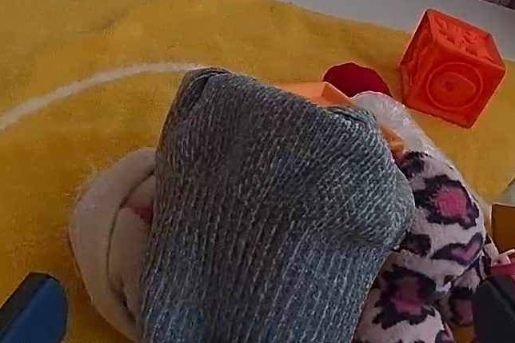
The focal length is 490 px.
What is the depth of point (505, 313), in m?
0.088
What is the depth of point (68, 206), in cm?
19.2
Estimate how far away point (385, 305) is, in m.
0.157
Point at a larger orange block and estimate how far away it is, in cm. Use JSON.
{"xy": [450, 67], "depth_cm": 29.8}
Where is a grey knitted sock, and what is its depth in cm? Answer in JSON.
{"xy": [285, 201], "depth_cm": 10.3}
